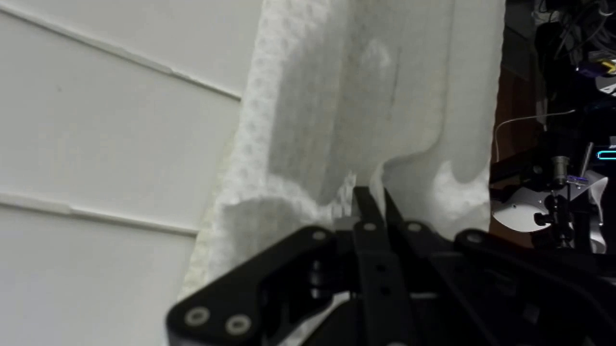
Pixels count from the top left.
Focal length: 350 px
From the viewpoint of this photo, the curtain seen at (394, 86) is 203 millimetres away.
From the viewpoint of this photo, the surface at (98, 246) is 153 millimetres away.
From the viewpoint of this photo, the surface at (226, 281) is 95 millimetres away.
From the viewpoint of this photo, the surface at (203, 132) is 172 millimetres away.
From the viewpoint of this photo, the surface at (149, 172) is 161 millimetres away.
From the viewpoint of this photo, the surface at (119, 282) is 156 millimetres away.
